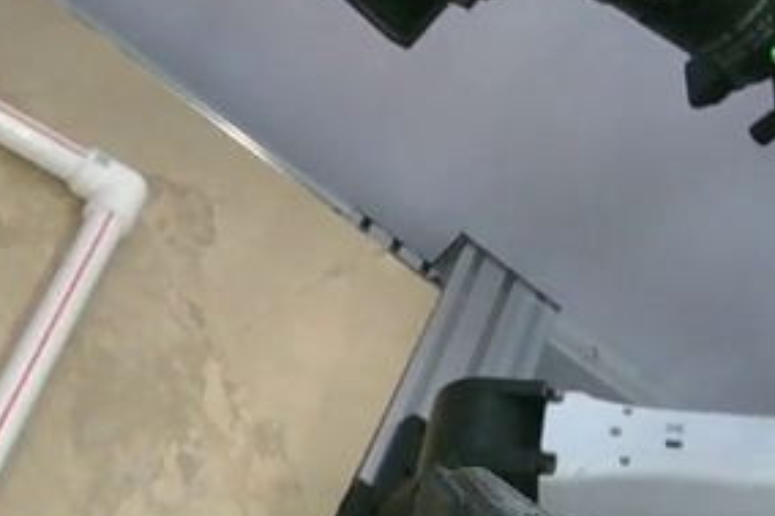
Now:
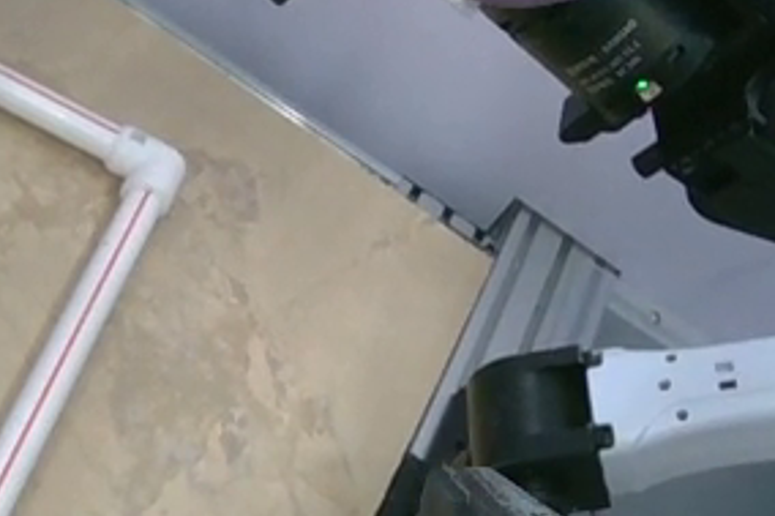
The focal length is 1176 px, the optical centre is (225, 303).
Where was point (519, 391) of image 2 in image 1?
[479, 409]
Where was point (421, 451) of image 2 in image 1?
[370, 477]
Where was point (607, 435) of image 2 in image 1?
[549, 462]
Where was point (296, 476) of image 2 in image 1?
[248, 497]
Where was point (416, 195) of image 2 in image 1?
[366, 226]
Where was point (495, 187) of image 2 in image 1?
[445, 219]
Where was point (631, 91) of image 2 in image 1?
moved
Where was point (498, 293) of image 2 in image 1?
[443, 324]
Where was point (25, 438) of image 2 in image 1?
out of view
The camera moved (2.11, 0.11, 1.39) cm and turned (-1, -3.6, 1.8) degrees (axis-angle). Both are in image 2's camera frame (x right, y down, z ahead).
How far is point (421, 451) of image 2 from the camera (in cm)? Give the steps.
In image 1: (370, 477)
Lens distortion: small
Without the rotation = (370, 477) rotated by (1, 3.6, -1.8) degrees = (450, 452)
Shift in x = 450 - 421 = 29 px
Pixels from centre = 450 - 225 = 225 px
Depth = (focal length * move right - pixels from centre * move ahead) / shift = (1176 * 2.11 - 225 * 1.39) / 29 = (2481.36 - 312.75) / 29 = 2168.61 / 29 = 74.8 cm
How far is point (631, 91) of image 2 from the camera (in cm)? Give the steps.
In image 1: it moved, so can't triangulate
Estimated depth ≈ 39.4 cm
